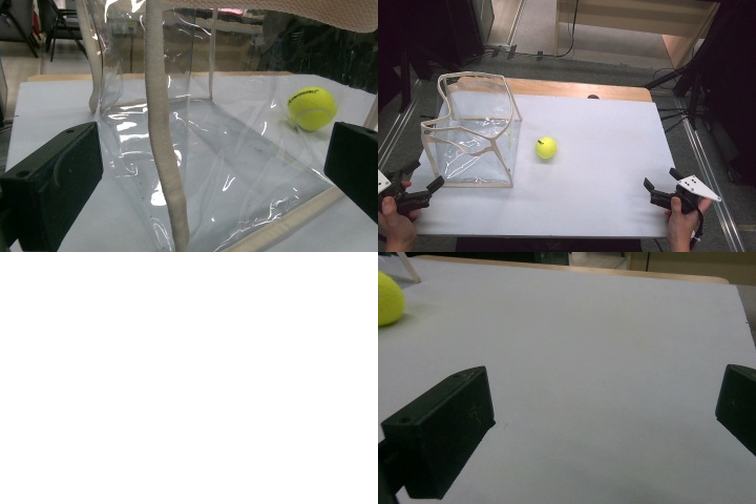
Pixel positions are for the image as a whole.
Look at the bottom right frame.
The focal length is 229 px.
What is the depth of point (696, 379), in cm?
18.5
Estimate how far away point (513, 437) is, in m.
0.15
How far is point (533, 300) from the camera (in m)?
0.33
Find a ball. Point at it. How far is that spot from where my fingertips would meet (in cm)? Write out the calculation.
Where the fingertips would meet: pixel (605, 391), depth ≈ 11.2 cm
Ball: pixel (380, 296), depth ≈ 25.6 cm
Ahead = object depth − fingertip depth = 25.6 − 11.2 = 14.4 cm
Right of the fingertips ≈ -24.2 cm
Down from the fingertips ≈ -9.8 cm
Distance = √(ahead² + right² + down²) = √(14.4² + (-24.2)² + (-9.8)²) = 29.8 cm
